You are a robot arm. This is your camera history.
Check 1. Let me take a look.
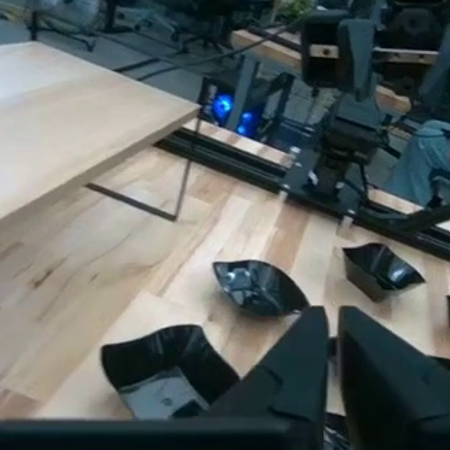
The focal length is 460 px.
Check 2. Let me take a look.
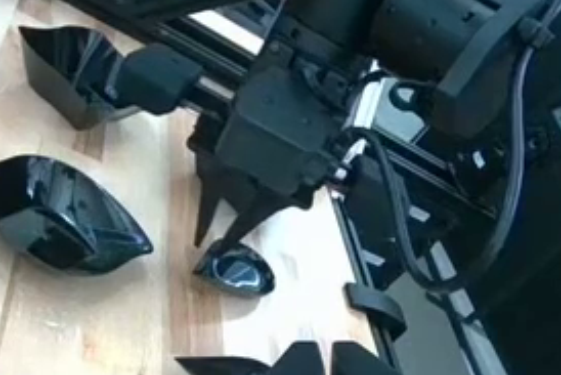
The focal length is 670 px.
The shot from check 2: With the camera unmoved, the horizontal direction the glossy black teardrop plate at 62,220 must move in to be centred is right.
